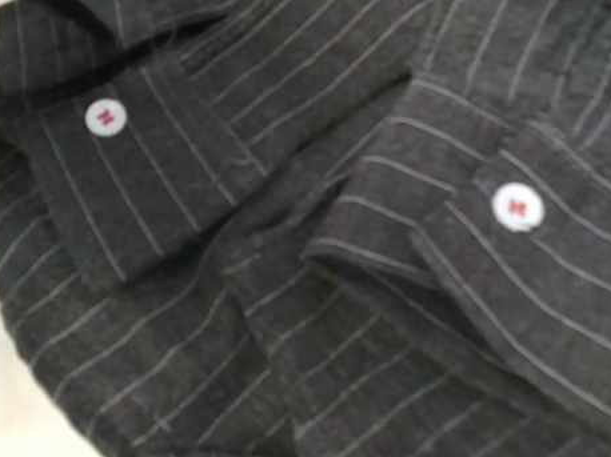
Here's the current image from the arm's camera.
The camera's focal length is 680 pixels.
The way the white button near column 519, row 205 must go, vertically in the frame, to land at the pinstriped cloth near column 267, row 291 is down.
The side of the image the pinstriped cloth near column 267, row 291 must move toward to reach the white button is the right.
